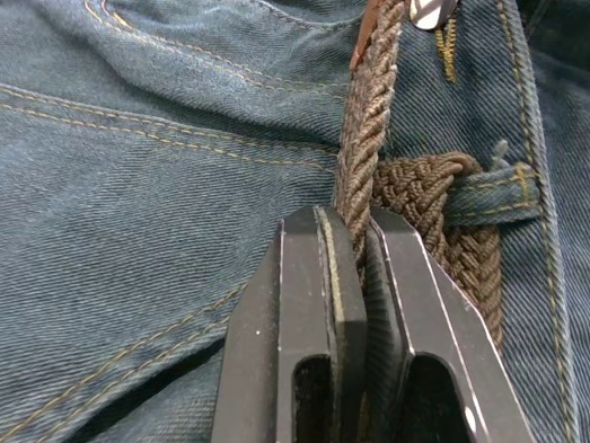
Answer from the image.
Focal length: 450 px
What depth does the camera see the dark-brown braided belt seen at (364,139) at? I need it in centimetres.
8.0cm
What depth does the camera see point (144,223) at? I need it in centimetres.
13.3cm
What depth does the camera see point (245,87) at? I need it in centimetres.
15.9cm
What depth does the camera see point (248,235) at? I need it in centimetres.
12.5cm
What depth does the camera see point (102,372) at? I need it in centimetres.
10.2cm
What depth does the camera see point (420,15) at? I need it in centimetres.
12.0cm
